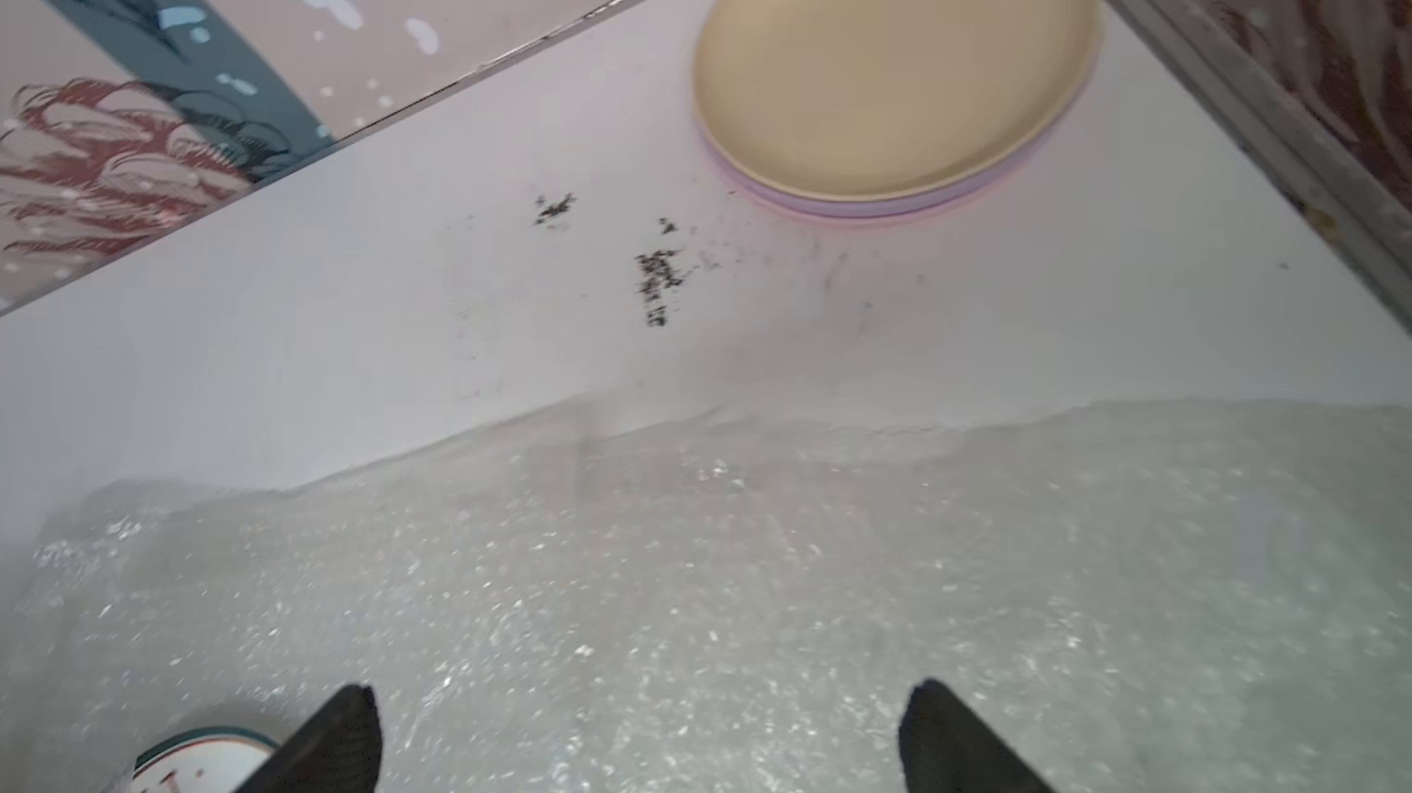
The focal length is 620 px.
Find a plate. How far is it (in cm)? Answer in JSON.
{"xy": [896, 45], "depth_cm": 33.8}
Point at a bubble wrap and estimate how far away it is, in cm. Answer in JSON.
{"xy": [1214, 595], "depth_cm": 23.2}
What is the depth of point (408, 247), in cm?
42.8
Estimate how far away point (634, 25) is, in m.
0.444
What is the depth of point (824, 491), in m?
0.287
